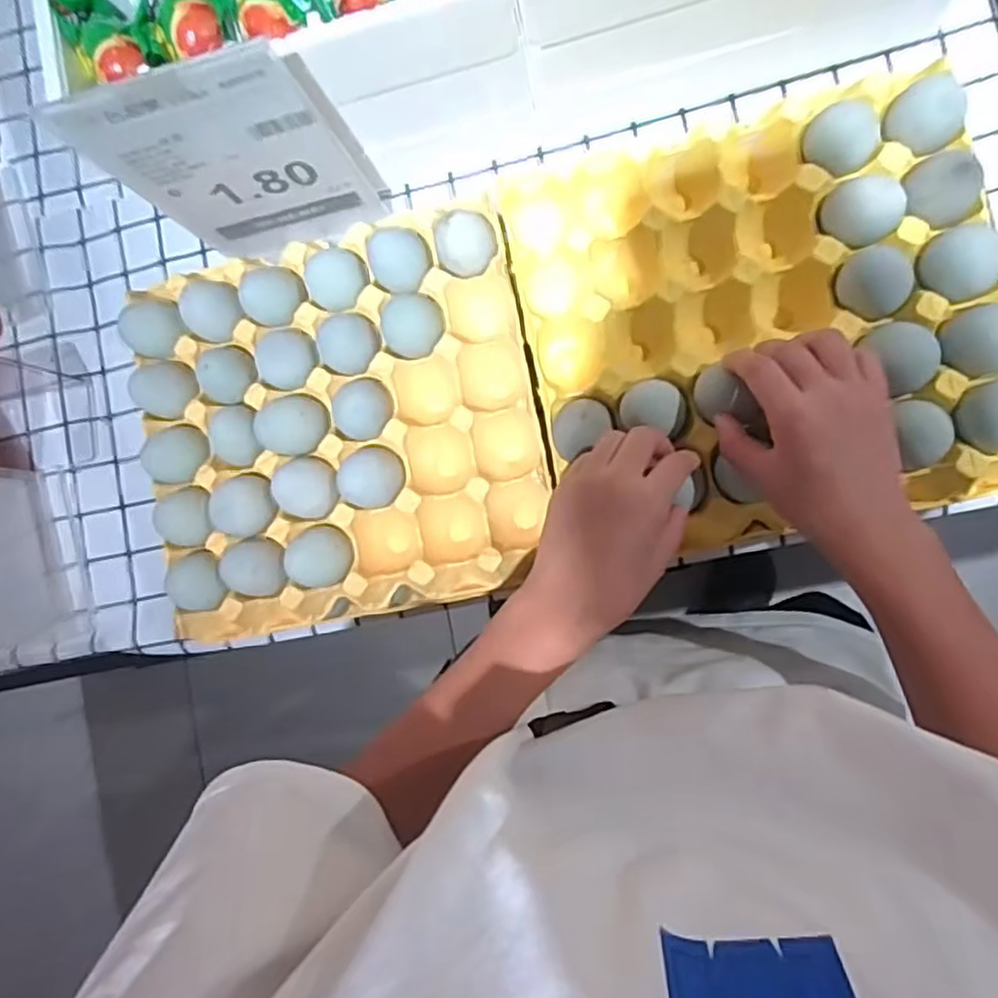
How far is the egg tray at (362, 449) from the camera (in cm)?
52.1
